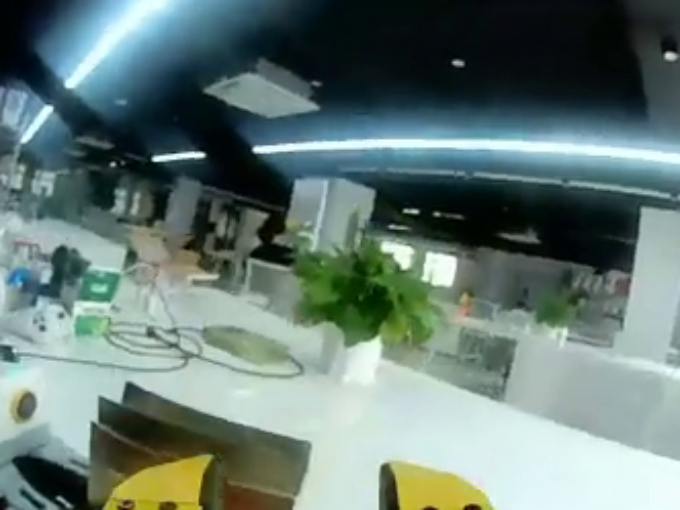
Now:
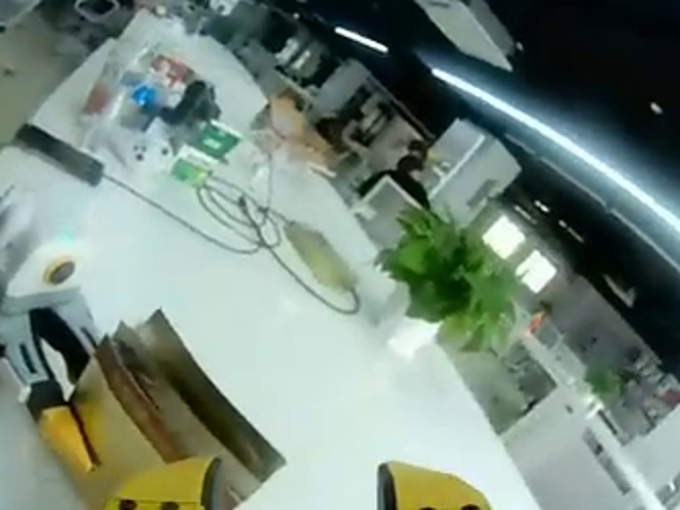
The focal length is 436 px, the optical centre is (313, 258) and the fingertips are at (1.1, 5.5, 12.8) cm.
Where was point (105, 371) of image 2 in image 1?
[106, 460]
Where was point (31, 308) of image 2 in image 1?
[14, 456]
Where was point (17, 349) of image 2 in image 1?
[18, 495]
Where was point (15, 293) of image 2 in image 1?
out of view
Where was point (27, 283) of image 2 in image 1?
out of view
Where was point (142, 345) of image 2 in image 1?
[127, 413]
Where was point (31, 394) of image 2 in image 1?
out of view
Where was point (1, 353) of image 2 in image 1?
[4, 506]
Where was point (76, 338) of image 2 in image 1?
[69, 471]
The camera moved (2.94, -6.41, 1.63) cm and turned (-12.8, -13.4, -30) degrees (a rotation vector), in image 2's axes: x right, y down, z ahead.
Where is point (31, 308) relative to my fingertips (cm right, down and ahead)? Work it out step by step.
In image 1: (14, 456)
Lens distortion: large, but it has little effect on this depth
Corrected for the turn = (14, 456) rotated by (12.8, 13.4, 30) degrees = (124, 213)
Disparity in y = 213 - 308 = -95 px
Pixels from centre = 213 - 258 = -45 px
Depth = (focal length * move down - pixels from centre * move ahead) / disparity = (436 * (-6.41) - (-45) * 1.63) / (-95) = (-2794.76 - (-73.35)) / (-95) = -2721.41 / (-95) = 28.6 cm
Right of the camera ≈ -21.9 cm
Down from the camera ≈ 3.9 cm
From the fingertips = (right, down, depth) - fingertips = (-21.9, 3.9, 28.6) - (1.1, 5.5, 12.8) = (-23.0, -1.6, 15.8) cm
Between the fingers? no
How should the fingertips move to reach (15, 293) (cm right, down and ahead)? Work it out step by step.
In image 1: out of view, so can't triangulate
Depth by eye ≈ 25.1 cm
Right of the camera ≈ -20.8 cm
Down from the camera ≈ 2.5 cm
From the fingertips = (right, down, depth) - fingertips = (-20.8, 2.5, 25.1) - (1.1, 5.5, 12.8) = (-21.9, -3.0, 12.3) cm
Between the fingers? no
